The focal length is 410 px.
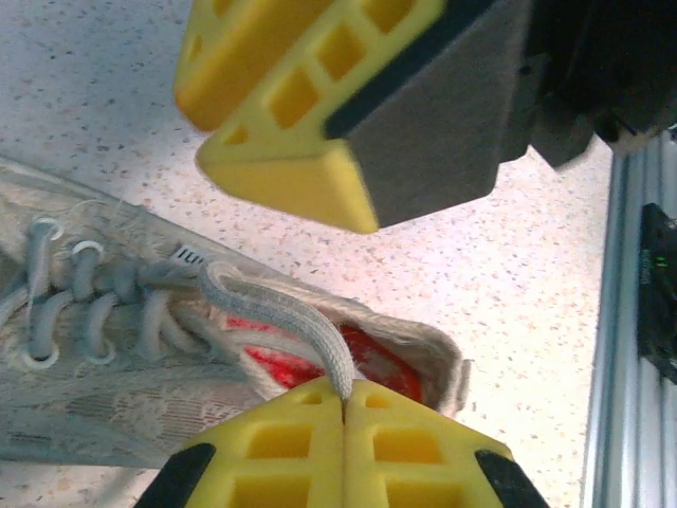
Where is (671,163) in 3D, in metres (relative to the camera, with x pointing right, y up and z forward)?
(0.448, 0.121, 0.549)

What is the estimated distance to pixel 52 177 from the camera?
0.142 meters

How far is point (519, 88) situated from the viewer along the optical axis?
0.083 metres

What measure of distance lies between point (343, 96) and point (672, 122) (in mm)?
67

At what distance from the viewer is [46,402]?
4.41 inches

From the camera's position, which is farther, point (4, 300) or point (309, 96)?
point (4, 300)

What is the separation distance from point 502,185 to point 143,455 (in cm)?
31.8

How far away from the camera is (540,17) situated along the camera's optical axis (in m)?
0.079

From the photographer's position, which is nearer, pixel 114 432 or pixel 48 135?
pixel 114 432

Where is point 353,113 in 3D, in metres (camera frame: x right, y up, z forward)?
(0.002, 0.022, 0.065)

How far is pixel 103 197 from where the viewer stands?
146 mm

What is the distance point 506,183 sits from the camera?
34.6cm

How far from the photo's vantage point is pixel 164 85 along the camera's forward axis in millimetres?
223

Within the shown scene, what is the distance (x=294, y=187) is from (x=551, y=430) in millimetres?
272

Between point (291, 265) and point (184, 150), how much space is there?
82mm

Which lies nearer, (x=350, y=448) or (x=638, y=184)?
(x=350, y=448)

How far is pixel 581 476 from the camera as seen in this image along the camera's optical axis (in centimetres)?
26.6
